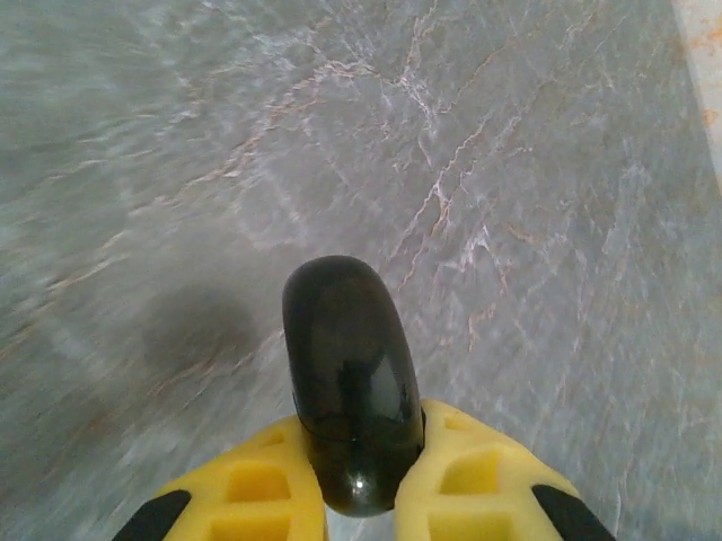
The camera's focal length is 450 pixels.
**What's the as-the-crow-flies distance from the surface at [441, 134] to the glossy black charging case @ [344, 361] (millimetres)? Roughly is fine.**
142

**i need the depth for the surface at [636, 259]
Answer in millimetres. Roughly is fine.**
287

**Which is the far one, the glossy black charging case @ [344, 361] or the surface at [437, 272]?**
surface at [437, 272]

